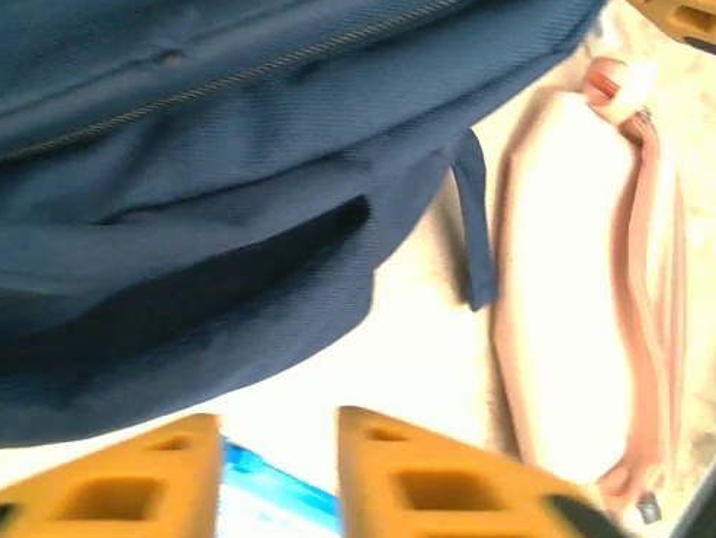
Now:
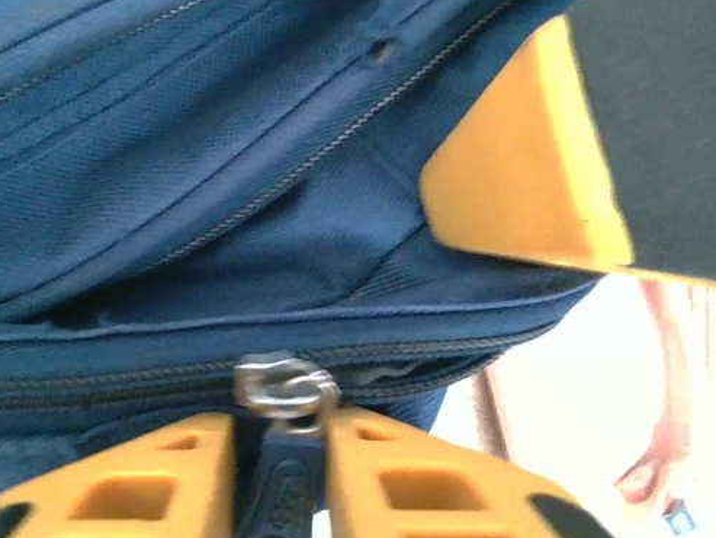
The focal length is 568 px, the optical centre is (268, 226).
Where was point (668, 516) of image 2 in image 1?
[640, 506]
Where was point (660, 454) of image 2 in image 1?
[634, 459]
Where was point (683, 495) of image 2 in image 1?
[650, 492]
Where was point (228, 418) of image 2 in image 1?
on the gripper
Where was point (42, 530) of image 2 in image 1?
on the gripper
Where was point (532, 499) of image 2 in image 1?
on the gripper
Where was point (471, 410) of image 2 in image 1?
[489, 414]
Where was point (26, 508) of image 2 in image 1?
on the gripper
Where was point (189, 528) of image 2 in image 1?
on the gripper
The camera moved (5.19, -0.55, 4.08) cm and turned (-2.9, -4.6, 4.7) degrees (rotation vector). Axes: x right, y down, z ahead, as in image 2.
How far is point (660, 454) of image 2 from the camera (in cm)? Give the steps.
Match in image 1: (634, 459)
Lens distortion: small
Corrected for the turn = (634, 459) rotated by (2.9, 4.6, -4.7) degrees = (712, 405)
Parallax in x = 712 - 660 = 52 px
Pixels from centre = 712 - 268 = 444 px
Depth = (focal length * move right - pixels from centre * move ahead) / parallax = (568 * 5.19 - 444 * 4.08) / 52 = (2947.92 - 1811.52) / 52 = 1136.4 / 52 = 21.9 cm
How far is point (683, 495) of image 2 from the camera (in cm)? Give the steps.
Match in image 1: (650, 492)
Lens distortion: small
Corrected for the turn = (650, 492) rotated by (2.9, 4.6, -4.7) degrees = (732, 438)
Parallax in y = 438 - 495 = -57 px
Pixels from centre = 438 - 226 = 212 px
Depth = (focal length * move down - pixels from centre * move ahead) / parallax = (568 * (-0.55) - 212 * 4.08) / (-57) = (-312.4 - 864.96) / (-57) = -1177.36 / (-57) = 20.7 cm
